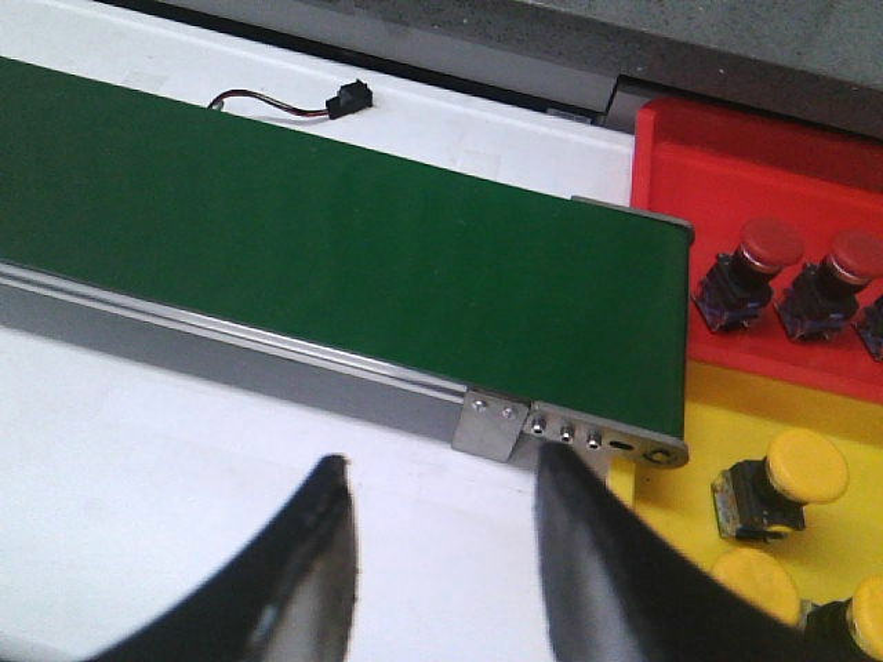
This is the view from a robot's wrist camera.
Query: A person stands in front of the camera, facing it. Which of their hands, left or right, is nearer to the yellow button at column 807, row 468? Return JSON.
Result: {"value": "left"}
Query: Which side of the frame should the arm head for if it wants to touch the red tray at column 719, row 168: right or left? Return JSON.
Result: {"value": "right"}
